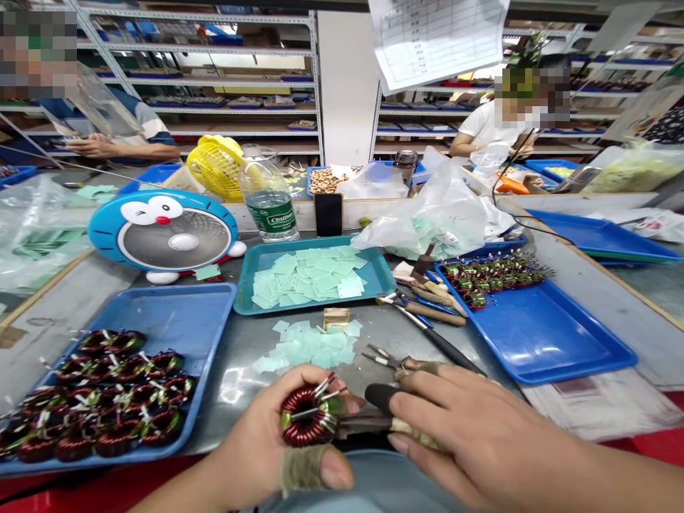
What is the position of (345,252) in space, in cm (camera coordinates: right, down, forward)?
(1.0, -1.5, 60.1)

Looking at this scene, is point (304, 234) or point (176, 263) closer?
point (176, 263)

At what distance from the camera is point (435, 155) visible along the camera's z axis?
0.92m

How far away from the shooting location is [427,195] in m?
0.40

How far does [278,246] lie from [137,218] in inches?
11.03

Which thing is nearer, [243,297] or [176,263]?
[243,297]

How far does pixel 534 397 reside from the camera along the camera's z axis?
1.207 ft

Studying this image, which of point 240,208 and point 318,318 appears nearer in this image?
point 318,318

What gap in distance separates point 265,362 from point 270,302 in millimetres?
145

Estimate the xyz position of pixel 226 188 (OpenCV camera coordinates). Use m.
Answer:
(-0.332, -0.260, 0.656)

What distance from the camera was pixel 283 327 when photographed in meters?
0.45

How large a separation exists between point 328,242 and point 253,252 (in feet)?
0.64

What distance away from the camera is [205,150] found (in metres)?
0.62

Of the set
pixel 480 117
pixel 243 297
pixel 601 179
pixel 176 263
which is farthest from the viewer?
pixel 480 117

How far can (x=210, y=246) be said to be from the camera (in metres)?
0.52

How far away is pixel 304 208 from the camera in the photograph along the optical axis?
62.5 cm

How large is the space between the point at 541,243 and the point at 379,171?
19.14 inches

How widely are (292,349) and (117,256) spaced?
0.40m

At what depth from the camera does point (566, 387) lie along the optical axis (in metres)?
0.38

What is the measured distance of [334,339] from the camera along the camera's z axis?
0.42 m

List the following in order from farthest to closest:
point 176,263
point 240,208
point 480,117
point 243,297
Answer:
1. point 480,117
2. point 240,208
3. point 176,263
4. point 243,297

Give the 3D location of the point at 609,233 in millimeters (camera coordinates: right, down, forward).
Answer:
(888, -99, 720)

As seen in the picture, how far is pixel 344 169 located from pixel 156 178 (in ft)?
2.63
